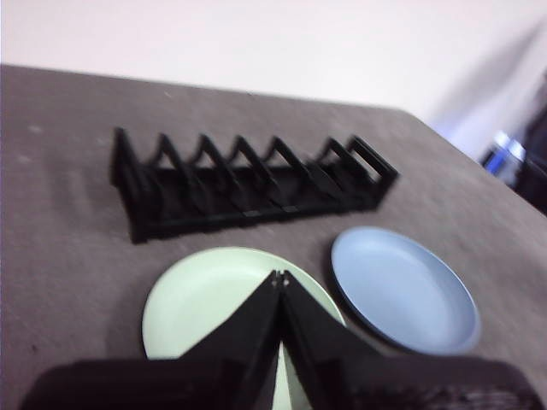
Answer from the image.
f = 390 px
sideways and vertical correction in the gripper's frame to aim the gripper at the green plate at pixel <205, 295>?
Left: 7.7 cm, then down: 15.7 cm.
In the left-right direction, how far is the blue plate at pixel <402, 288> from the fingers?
Right: 16.4 cm.
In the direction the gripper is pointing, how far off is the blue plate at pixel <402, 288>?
About 33.5 cm.
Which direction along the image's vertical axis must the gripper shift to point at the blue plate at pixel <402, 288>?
Down.
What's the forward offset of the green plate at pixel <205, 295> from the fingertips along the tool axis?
About 23.0 cm.
